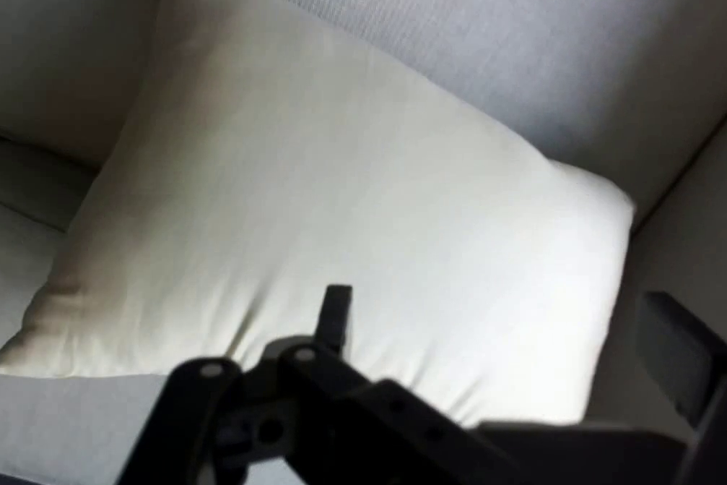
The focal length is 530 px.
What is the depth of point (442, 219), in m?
0.329
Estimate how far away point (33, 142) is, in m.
0.418
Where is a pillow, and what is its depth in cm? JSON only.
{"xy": [305, 173], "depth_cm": 30.6}
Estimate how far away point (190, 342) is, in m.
0.304
